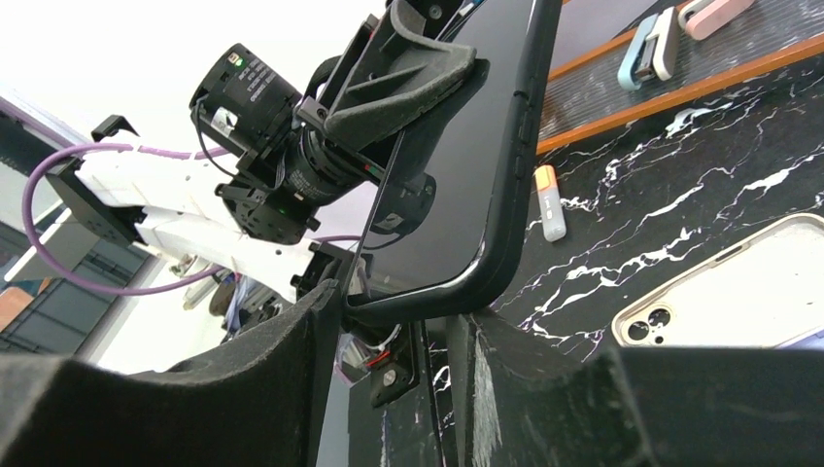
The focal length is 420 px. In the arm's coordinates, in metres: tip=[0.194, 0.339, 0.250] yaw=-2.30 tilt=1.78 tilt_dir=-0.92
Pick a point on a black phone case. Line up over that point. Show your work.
Black phone case: at (441, 301)
Spot straight below the gripper: (390, 287)
Offset right in the image ≈ 0.027 m
Offset up in the image ≈ -0.033 m
Image right, in the arm's axes = (cos(yaw), sin(yaw)) = (cos(-2.30), sin(-2.30)) = (-0.666, -0.746)
Image up, in the arm's axes = (-sin(yaw), cos(yaw)) = (0.746, -0.666)
Move = offset right × image right + offset up × image up = 0.027 × (-0.666, -0.746) + (-0.033) × (0.746, -0.666) = (-0.043, 0.002) m
Goal = tip + move = (0.194, 0.339) + (-0.043, 0.002) = (0.151, 0.341) m
Distance to move = √((-0.043)² + 0.002²) = 0.043 m
Already lined up (within 0.02 m)? 0.043 ≥ 0.02, so no
